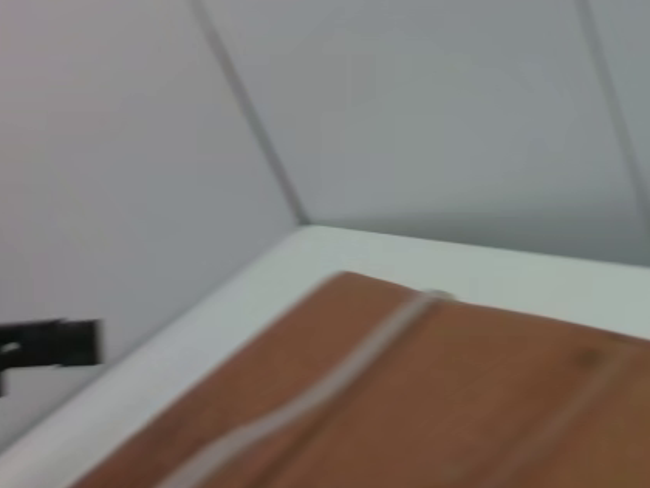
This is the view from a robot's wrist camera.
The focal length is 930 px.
For this image, is the spot at (612, 276) less than 40 cm away from the camera? (yes/no)
no
Checking: how far is the spot at (649, 113) from my camera right now?
approximately 66.5 cm
What's the depth to the spot at (370, 163)?
approximately 94.3 cm
Hey, which is nearer the camera, the spot at (432, 361) or the spot at (448, 284)?
the spot at (432, 361)
For this image, is the spot at (62, 433) less than 68 cm away from the camera? (yes/no)
no
What's the distance to the spot at (16, 474) from the camera position?
approximately 85.9 cm
